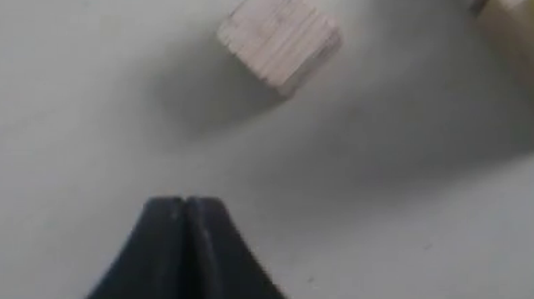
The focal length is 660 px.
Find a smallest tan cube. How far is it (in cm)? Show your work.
Location: (277, 32)
Opposite edges: (248, 67), (311, 4)
Span in the image = √((311 - 248)² + (67 - 4)²) = 89 px
Physical span ≈ 4.8 cm
Depth = focal length × physical span / span in the image = 660 × 4.8 / 89 = 35.6 cm
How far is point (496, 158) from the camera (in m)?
0.367
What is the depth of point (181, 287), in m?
0.094
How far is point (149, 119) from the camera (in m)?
0.427
